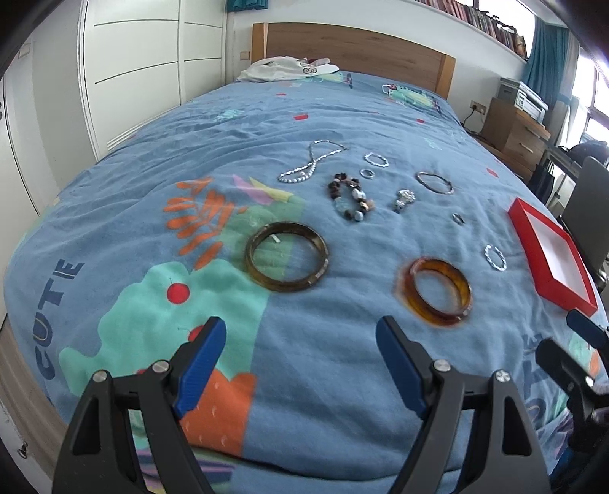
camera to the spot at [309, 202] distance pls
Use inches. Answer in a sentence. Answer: From where the picture was taken, the spot at [309, 202] is about 10.1 in away.
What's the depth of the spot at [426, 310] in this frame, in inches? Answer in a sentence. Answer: Seen from the camera, the spot at [426, 310] lies at a depth of 7.0 in.
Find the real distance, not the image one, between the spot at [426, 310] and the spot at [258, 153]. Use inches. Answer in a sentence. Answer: The 3D distance between the spot at [426, 310] and the spot at [258, 153] comes to 12.1 in.
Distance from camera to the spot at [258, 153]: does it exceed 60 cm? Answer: no
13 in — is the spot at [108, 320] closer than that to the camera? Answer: yes
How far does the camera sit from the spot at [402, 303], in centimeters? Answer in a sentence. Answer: The estimated depth of the spot at [402, 303] from the camera is 18.3 cm.
